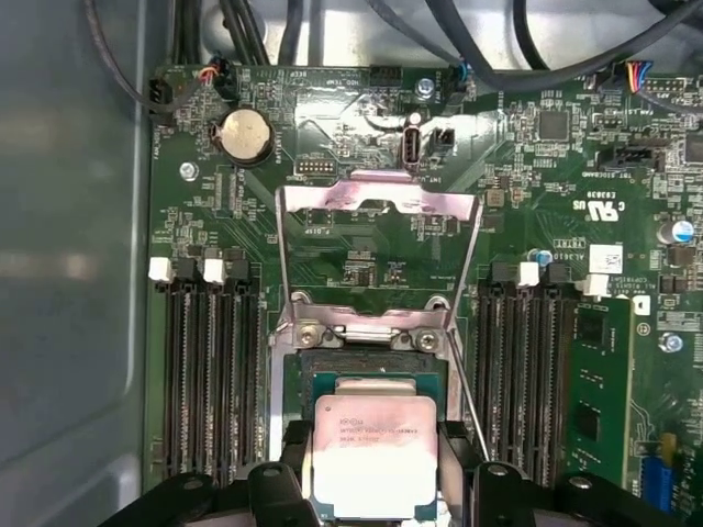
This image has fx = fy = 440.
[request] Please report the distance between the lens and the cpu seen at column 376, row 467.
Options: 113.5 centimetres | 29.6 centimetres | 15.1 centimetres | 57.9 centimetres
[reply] 15.1 centimetres
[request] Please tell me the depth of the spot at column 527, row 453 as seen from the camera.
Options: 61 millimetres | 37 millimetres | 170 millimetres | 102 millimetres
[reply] 170 millimetres
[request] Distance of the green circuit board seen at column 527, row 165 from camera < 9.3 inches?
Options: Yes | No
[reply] Yes
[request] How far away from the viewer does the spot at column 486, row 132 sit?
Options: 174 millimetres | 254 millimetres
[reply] 174 millimetres
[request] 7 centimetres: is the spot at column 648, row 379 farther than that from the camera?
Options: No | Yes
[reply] Yes
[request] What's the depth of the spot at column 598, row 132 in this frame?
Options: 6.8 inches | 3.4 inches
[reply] 6.8 inches
